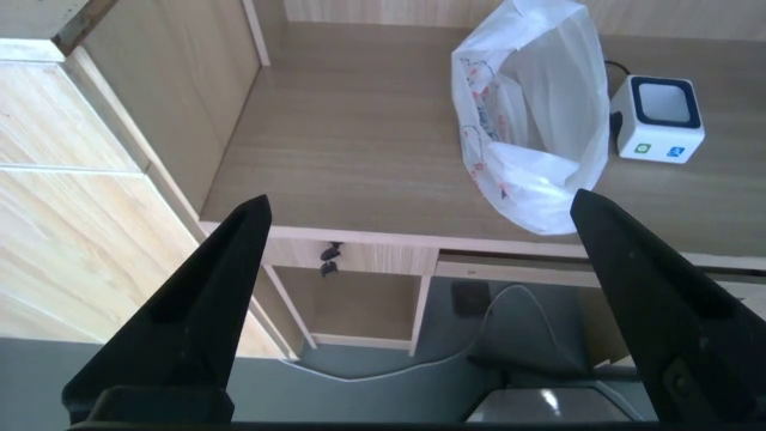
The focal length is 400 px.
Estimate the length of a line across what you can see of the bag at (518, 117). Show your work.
Real size ≈ 18.2 cm
Edge pixels: (459, 117), (607, 117)
Apparent size = 607 - 459 = 148 px
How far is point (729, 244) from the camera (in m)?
0.507
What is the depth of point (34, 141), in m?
0.396
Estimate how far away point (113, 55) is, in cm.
35.7
